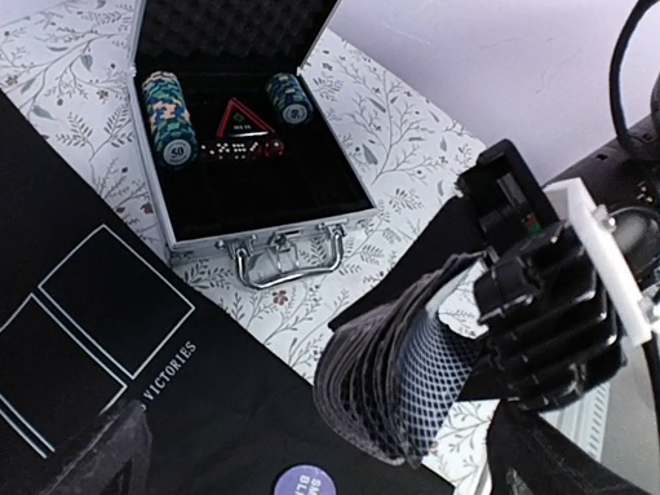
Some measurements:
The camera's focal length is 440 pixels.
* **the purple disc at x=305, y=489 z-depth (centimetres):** 26.8
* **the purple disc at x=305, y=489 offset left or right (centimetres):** left by 0.9
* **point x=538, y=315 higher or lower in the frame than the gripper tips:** higher
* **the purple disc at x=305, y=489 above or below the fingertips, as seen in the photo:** below
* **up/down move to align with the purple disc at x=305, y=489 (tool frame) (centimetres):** down by 20.9
